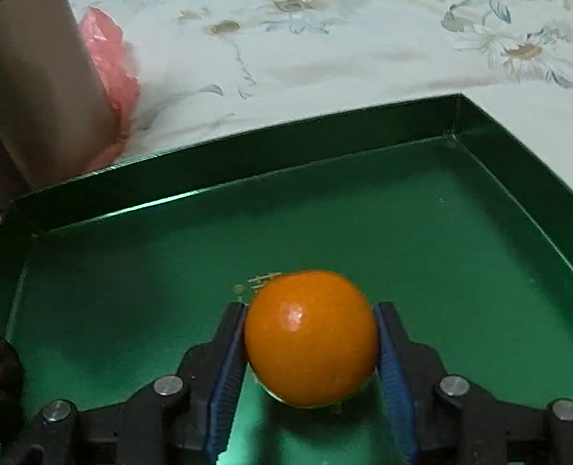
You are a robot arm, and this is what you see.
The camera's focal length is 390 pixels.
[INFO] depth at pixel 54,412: 66mm.
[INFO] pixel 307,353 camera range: 94mm.
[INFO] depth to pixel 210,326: 162mm.
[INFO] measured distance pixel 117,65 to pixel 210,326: 286mm.
